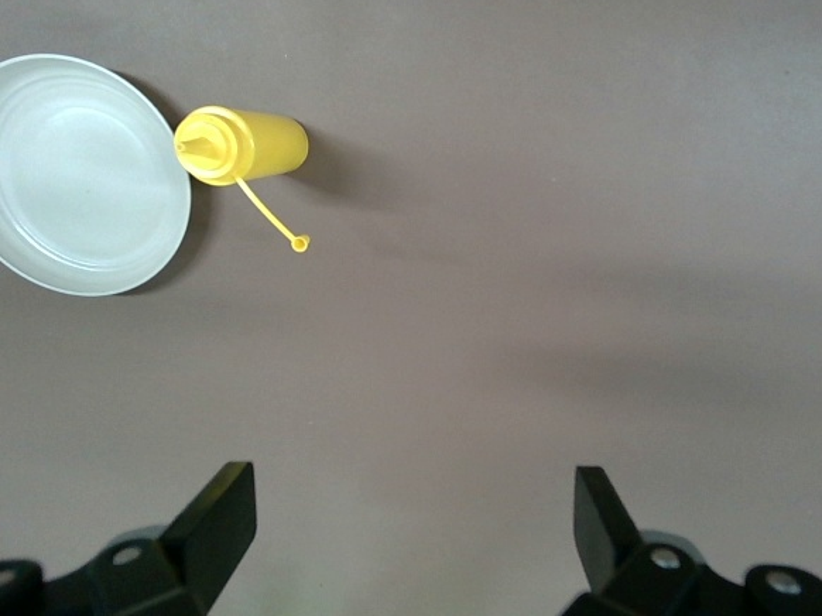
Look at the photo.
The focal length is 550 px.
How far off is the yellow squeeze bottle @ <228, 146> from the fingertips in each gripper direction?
12.2 centimeters left / 11.9 centimeters up / 17.4 centimeters forward

